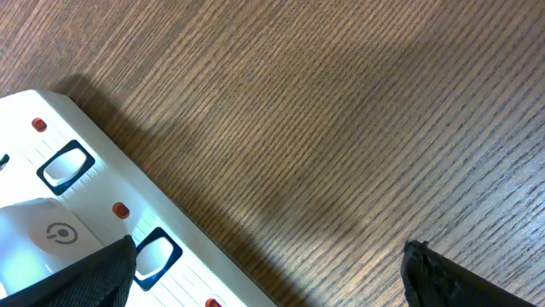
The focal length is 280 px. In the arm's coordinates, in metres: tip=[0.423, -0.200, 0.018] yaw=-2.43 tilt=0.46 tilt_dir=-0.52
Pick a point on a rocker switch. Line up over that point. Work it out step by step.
Rocker switch: at (157, 254)
Going straight down, the gripper lands at: (279, 232)
Gap right in the image ~ -0.046 m
Gap up in the image ~ -0.006 m
Image right, in the arm's axes = (cos(yaw), sin(yaw)) = (cos(-2.43), sin(-2.43)) = (-0.757, -0.653)
Image up, in the arm's axes = (-sin(yaw), cos(yaw)) = (0.653, -0.757)
Move = gap right * image right + gap up * image up = -0.046 * (-0.757, -0.653) + (-0.006) * (0.653, -0.757) = (0.031, 0.035) m
Target = tip + move = (0.423, -0.200) + (0.031, 0.035) = (0.454, -0.165) m
Length of the move = sqrt(0.031**2 + 0.035**2) = 0.047 m
Lined up already (within 0.02 m)? 0.047 >= 0.02, so no
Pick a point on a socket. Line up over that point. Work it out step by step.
Socket: at (73, 200)
Going straight down, the gripper lands at: (279, 232)
Gap right in the image ~ -0.082 m
Gap up in the image ~ 0.015 m
Image right, in the arm's axes = (cos(yaw), sin(yaw)) = (cos(-2.43), sin(-2.43)) = (-0.757, -0.653)
Image up, in the arm's axes = (-sin(yaw), cos(yaw)) = (0.653, -0.757)
Move = gap right * image right + gap up * image up = -0.082 * (-0.757, -0.653) + 0.015 * (0.653, -0.757) = (0.072, 0.042) m
Target = tip + move = (0.423, -0.200) + (0.072, 0.042) = (0.495, -0.158) m
Length of the move = sqrt(0.072**2 + 0.042**2) = 0.083 m
Lined up already (within 0.02 m)? 0.083 >= 0.02, so no
